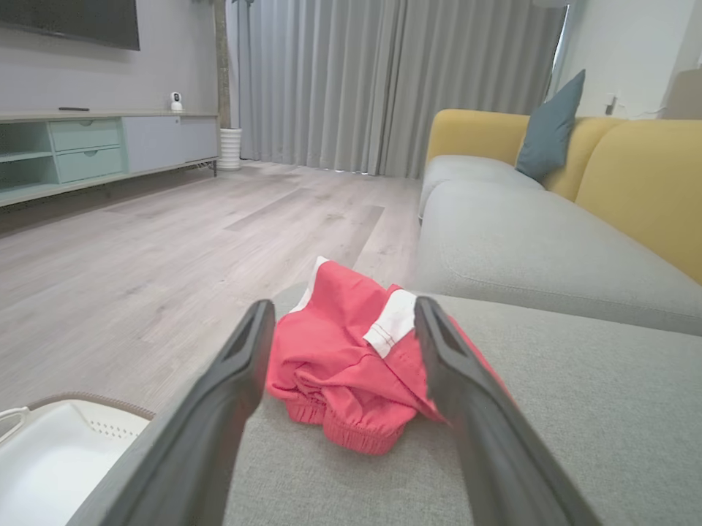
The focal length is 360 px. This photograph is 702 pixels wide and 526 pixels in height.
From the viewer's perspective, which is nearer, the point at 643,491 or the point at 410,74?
the point at 643,491

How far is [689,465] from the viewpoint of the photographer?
25.8 centimetres

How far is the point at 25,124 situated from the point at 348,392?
2.13 metres

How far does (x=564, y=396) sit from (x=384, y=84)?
3.69m

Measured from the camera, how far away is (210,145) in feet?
9.44

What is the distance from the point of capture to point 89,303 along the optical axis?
1.09 metres

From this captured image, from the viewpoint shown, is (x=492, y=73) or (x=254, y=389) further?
(x=492, y=73)

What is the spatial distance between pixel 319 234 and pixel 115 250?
931 mm

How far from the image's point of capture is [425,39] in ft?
11.01

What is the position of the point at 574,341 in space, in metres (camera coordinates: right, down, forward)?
(0.262, 0.092, 0.417)

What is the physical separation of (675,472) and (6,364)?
1232 mm

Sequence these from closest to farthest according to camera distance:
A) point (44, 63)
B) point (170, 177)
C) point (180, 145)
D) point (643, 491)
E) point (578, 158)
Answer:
point (643, 491)
point (578, 158)
point (44, 63)
point (180, 145)
point (170, 177)

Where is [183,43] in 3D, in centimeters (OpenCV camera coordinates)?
(-134.5, -176.7, 285.4)

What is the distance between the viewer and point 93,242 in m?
1.54

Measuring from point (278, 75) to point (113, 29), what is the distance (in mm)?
1805

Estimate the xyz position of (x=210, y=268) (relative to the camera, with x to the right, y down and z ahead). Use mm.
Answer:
(-555, 22, 1398)

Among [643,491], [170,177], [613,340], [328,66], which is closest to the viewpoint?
[643,491]

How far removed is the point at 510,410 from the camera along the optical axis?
0.07m

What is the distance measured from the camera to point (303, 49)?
11.777 feet

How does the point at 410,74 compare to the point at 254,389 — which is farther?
the point at 410,74

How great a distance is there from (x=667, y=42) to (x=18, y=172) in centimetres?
311.1

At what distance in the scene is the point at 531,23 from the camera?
10.321ft

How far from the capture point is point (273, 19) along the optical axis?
3.55 metres
